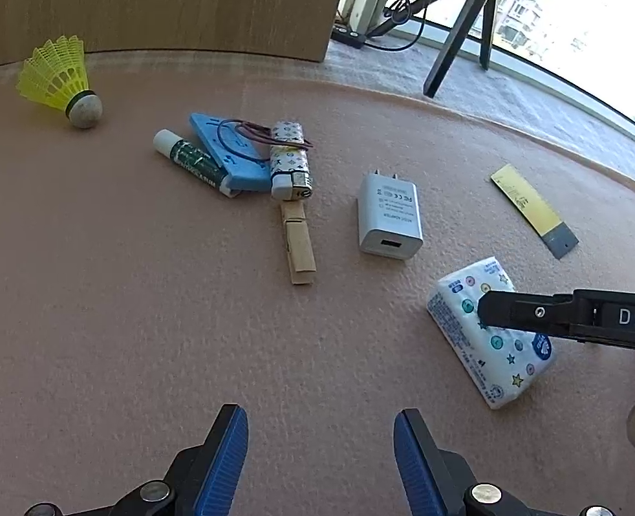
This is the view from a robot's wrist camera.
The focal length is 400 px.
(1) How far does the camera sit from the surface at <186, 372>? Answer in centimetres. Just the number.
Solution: 18.5
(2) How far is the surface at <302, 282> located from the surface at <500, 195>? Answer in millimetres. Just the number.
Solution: 216
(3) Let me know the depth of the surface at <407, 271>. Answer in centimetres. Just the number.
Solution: 25.4
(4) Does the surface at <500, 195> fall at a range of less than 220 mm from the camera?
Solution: nope
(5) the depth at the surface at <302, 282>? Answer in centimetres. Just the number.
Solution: 22.9
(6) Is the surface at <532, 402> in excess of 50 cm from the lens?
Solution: nope
